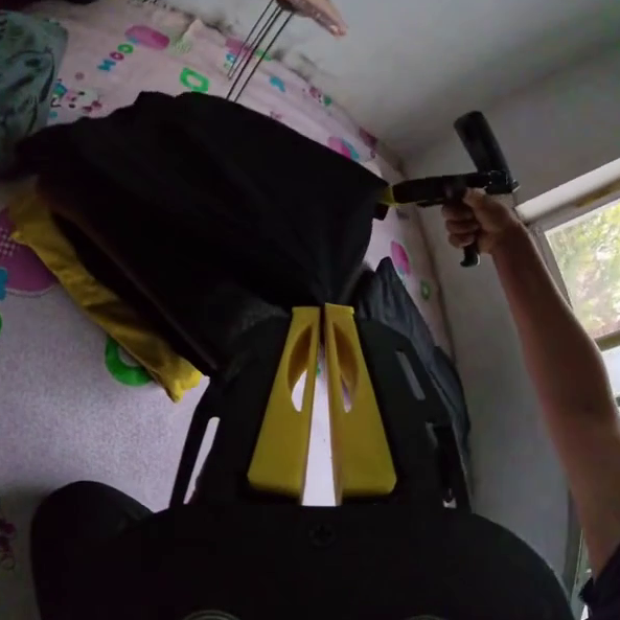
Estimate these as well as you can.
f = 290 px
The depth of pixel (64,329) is 12.4 inches.
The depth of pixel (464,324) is 46.2 inches.
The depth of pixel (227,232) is 9.9 inches.
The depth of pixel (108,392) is 13.3 inches.
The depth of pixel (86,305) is 12.4 inches.
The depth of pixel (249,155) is 11.9 inches.
